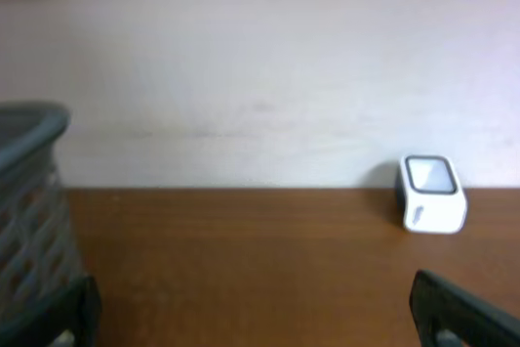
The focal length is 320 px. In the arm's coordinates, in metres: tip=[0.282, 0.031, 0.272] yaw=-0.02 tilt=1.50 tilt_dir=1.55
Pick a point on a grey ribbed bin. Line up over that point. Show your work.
Grey ribbed bin: pixel (13, 259)
Spot straight below the gripper: below the picture
Gap right in the picture ≈ -0.172 m
Gap up in the picture ≈ 0.094 m
Picture right, in the arm's axes = (cos(yaw), sin(yaw)) = (cos(-0.02), sin(-0.02)) = (1.000, -0.020)
Picture up, in the arm's axes = (-sin(yaw), cos(yaw)) = (0.020, 1.000)
Move = gap right × picture right + gap up × picture up = -0.172 × (1.000, -0.020) + 0.094 × (0.020, 1.000) = (-0.170, 0.097) m
Goal = tip + move = (0.282, 0.031) + (-0.170, 0.097) = (0.112, 0.128) m
Distance to move = √((-0.170)² + 0.097²) = 0.196 m
Lined up to begin with (within 0.02 m)? 0.196 ≥ 0.02, so no
